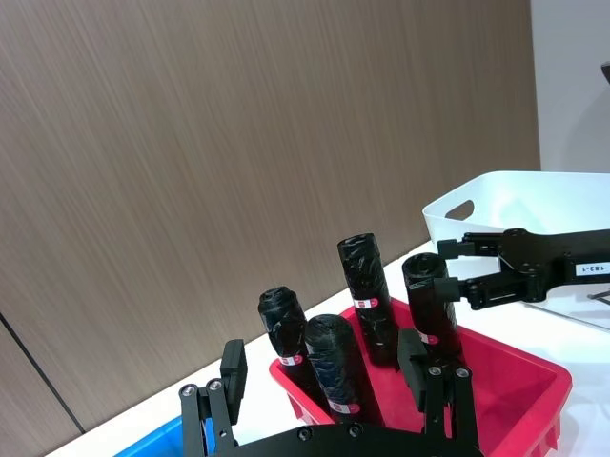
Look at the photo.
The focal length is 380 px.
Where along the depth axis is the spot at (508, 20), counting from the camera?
28.9 inches.
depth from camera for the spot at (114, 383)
20.7 inches.
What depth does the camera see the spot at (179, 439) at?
15.2 inches.
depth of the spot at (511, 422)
14.0 inches.
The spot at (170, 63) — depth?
19.0 inches.
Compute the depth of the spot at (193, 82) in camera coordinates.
19.7 inches.
